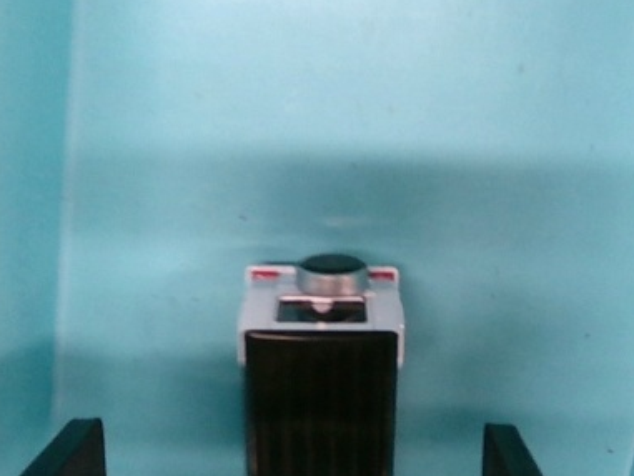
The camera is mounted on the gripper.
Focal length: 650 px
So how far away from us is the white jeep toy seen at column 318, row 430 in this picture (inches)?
7.1

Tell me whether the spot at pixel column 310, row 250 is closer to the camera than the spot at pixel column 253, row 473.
No.

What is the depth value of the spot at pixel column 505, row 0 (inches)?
8.0

